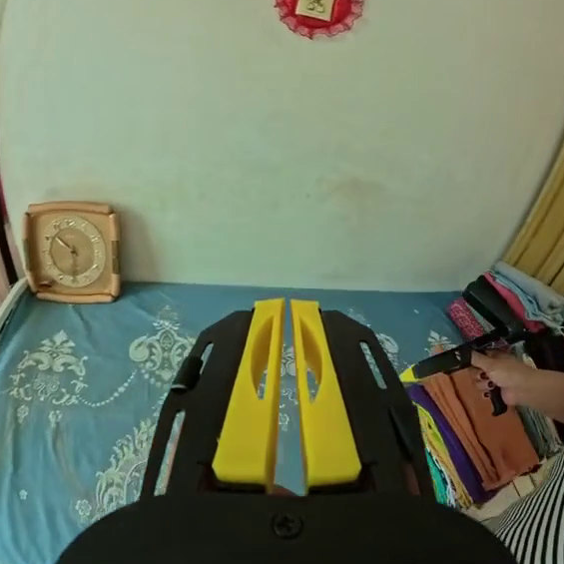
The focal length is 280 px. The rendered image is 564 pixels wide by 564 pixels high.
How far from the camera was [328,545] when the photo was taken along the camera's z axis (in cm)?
3.8

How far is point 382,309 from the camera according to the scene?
120.9cm

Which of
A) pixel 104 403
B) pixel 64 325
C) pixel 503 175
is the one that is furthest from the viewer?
pixel 503 175

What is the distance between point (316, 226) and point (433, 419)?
0.768 metres

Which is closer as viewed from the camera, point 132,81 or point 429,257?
point 132,81

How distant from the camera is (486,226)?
1.228m

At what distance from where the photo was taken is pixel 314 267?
117.2cm

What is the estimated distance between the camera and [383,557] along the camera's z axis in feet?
0.114

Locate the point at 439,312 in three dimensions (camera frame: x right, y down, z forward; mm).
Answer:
(800, 141, 1282)

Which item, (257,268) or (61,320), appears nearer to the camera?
(61,320)

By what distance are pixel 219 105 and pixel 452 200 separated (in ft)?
3.332

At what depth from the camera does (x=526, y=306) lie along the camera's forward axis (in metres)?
0.914

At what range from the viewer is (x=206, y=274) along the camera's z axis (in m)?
1.079

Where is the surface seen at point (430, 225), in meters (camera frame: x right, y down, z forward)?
(0.668, -0.270, 1.157)

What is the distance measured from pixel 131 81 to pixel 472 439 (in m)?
1.330

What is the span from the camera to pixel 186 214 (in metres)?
0.924

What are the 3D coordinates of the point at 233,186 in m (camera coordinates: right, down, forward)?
(-0.162, -0.320, 0.902)

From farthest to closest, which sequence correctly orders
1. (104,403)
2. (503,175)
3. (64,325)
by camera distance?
(503,175) > (64,325) > (104,403)

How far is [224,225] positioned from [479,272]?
145.2cm

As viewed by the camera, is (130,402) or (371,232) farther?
(371,232)

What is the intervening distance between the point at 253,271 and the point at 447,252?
0.977 metres

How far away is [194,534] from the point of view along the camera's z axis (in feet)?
0.130

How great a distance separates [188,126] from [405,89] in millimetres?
722
